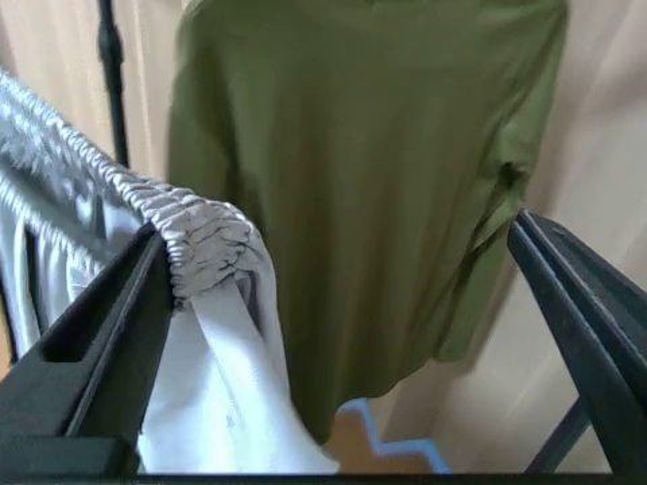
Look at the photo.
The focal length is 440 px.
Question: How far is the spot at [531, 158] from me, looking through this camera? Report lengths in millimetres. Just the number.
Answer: 526

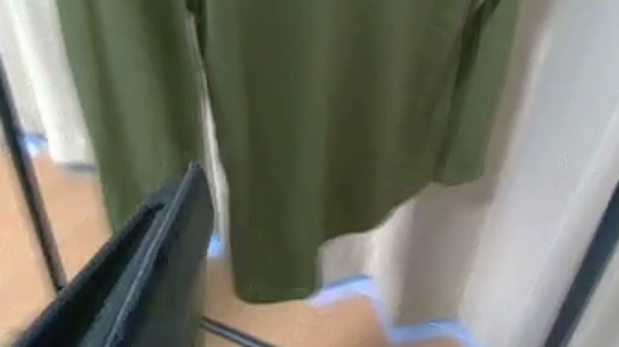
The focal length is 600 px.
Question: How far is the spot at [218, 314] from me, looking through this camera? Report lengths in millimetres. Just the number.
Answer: 1052

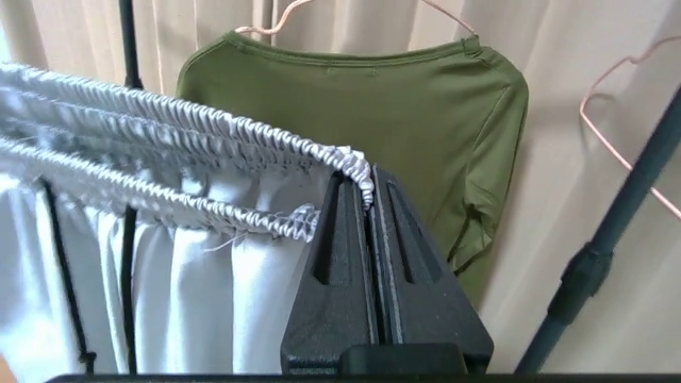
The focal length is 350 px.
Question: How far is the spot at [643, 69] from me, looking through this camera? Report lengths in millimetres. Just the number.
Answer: 422

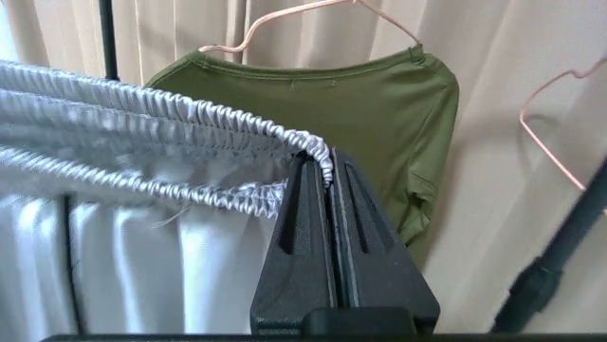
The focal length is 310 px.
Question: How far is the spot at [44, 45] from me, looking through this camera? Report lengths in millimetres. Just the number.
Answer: 806

